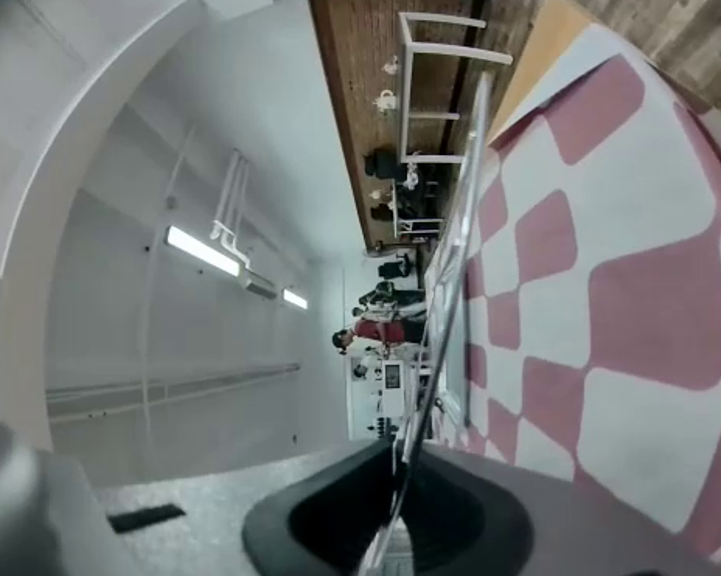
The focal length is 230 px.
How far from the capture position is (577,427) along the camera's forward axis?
0.102 meters

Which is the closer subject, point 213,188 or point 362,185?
point 213,188

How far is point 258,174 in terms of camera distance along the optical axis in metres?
3.437

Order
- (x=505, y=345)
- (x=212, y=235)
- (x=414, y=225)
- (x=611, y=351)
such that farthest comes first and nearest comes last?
(x=414, y=225), (x=212, y=235), (x=505, y=345), (x=611, y=351)

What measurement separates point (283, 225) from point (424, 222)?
9.270 feet

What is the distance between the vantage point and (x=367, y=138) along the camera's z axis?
2994mm

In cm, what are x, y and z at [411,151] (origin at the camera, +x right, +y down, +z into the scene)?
(64.7, -194.1, 311.0)

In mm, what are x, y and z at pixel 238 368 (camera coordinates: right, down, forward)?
(-2074, 1274, 3634)

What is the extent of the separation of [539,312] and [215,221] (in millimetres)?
3151

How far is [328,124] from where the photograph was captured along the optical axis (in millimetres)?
2743

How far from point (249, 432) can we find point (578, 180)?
495.2 cm

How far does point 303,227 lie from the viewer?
4.985 meters

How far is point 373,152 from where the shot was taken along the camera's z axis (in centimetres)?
322.0

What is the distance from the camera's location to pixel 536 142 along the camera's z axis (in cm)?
16.0

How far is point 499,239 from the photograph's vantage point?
251 millimetres

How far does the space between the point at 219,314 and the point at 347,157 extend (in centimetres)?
297.7

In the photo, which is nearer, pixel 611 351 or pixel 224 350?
pixel 611 351
